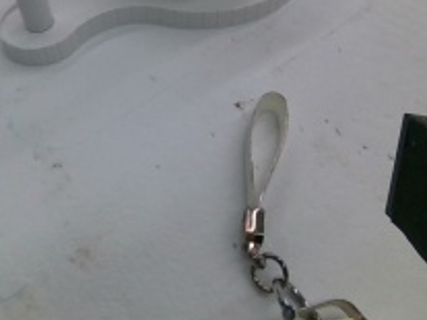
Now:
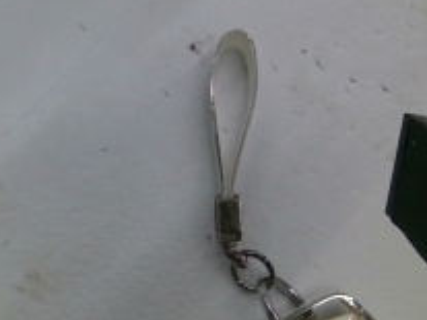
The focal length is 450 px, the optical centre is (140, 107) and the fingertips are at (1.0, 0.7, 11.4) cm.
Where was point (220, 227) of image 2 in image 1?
[246, 229]
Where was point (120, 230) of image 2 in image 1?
[161, 227]
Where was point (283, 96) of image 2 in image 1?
[307, 150]
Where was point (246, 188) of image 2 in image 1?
[270, 211]
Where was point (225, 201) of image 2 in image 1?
[252, 208]
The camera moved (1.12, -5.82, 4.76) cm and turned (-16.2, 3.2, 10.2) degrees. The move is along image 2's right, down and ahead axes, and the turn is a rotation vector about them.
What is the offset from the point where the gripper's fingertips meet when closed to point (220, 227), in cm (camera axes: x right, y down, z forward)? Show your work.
Match in image 1: (246, 229)
Lens distortion: small
With the camera's turn undone = (246, 229) rotated by (16.2, -3.2, -10.2) degrees = (225, 81)
Disparity in y = 81 - 227 = -146 px
Pixels from centre = 81 - 107 = -26 px
Depth = (focal length * move down - pixels from centre * move ahead) / disparity = (450 * (-5.82) - (-26) * 4.76) / (-146) = (-2619 - (-123.76)) / (-146) = -2495.24 / (-146) = 17.1 cm
Right of the camera = (x - centre x) * depth / focal length = (220 - 140) * 17.1 / 450 = 3.0 cm
Down from the camera = (y - centre y) * depth / focal length = (227 - 107) * 17.1 / 450 = 4.6 cm
Offset = (right, down, depth) - fingertips = (3.0, 4.6, 17.1) - (1.0, 0.7, 11.4) = (2.0, 3.9, 5.7) cm
Between the fingers? no
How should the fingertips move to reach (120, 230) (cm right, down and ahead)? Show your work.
Match in image 1: (161, 227)
Lens distortion: small
With the camera's turn undone = (161, 227) rotated by (16.2, -3.2, -10.2) degrees = (145, 94)
Disparity in y = 94 - 230 = -136 px
Pixels from centre = 94 - 107 = -13 px
Depth = (focal length * move down - pixels from centre * move ahead) / disparity = (450 * (-5.82) - (-13) * 4.76) / (-136) = (-2619 - (-61.88)) / (-136) = -2557.12 / (-136) = 18.8 cm
Right of the camera = (x - centre x) * depth / focal length = (120 - 140) * 18.8 / 450 = -0.8 cm
Down from the camera = (y - centre y) * depth / focal length = (230 - 107) * 18.8 / 450 = 5.1 cm
Offset = (right, down, depth) - fingertips = (-0.8, 5.1, 18.8) - (1.0, 0.7, 11.4) = (-1.8, 4.4, 7.4) cm
Between the fingers? no
